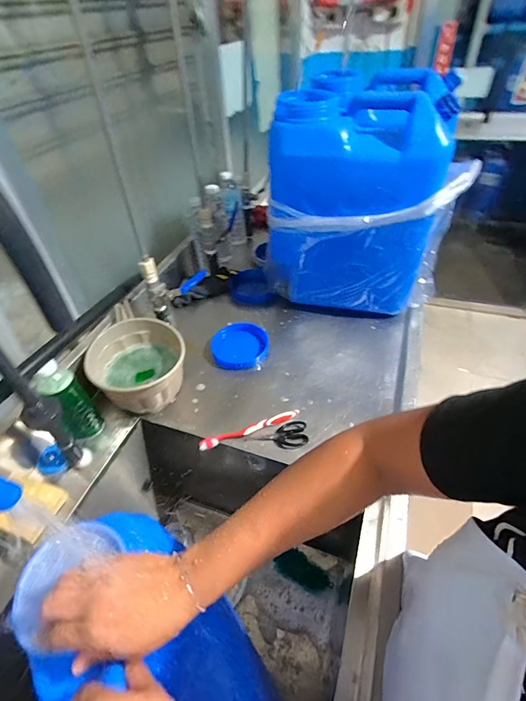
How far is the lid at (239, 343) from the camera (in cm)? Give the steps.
Edges: (209, 346), (269, 346)
Actual span across the view ≈ 13.0 cm
Apparent span = 269 - 209 = 60 px
Focal length ≈ 360 px
Depth = focal length · actual span / apparent span = 360 · 13.0 / 60 = 78.0 cm
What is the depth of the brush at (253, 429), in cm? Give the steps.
Edges: (199, 447), (299, 414)
Actual span across the view ≈ 18.8 cm
Apparent span = √((299 - 199)² + (447 - 414)²) = 105 px
Depth = focal length · actual span / apparent span = 360 · 18.8 / 105 = 64.5 cm
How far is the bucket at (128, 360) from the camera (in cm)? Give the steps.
Edges: (83, 366), (184, 366)
Actual span across the view ≈ 19.6 cm
Apparent span = 184 - 83 = 101 px
Depth = focal length · actual span / apparent span = 360 · 19.6 / 101 = 69.9 cm
